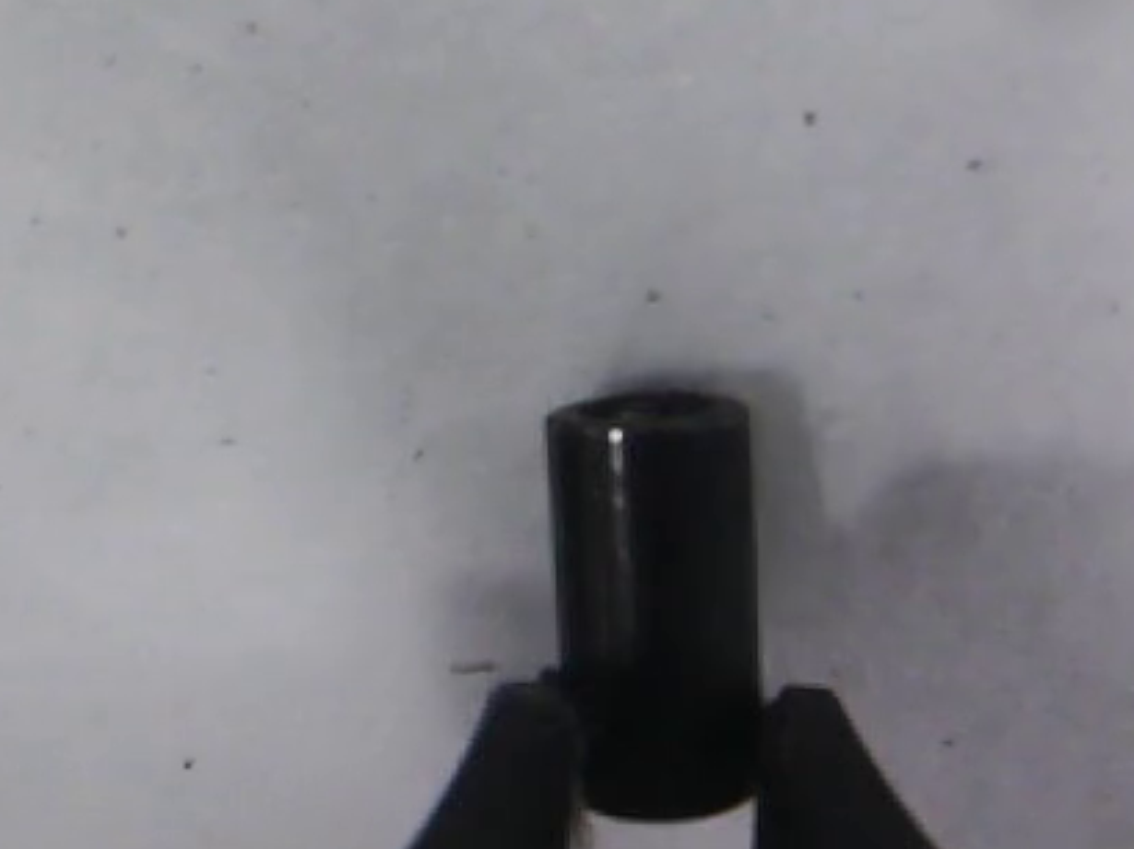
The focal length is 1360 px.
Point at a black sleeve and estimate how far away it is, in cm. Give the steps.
Position in the image: (654, 546)
Opposite edges: (646, 391), (667, 819)
Size in pixels = sqrt((667 - 646)^2 + (819 - 391)^2) = 429 px
Physical size: about 3.6 cm
Distance from the camera = focal length * physical size / size in pixels = 1360 * 3.6 / 429 = 11.4 cm
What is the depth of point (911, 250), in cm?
11.1
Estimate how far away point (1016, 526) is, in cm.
12.2
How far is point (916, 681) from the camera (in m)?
0.132
